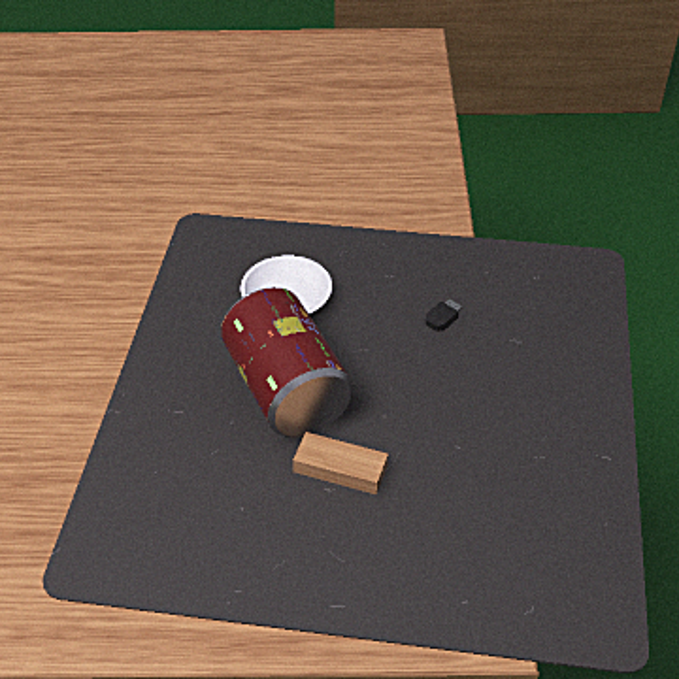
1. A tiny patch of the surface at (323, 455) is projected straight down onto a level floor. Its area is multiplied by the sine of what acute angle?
90 degrees
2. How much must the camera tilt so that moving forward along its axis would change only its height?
44 degrees
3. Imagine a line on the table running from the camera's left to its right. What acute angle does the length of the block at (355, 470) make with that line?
19 degrees
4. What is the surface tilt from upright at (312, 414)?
0 degrees
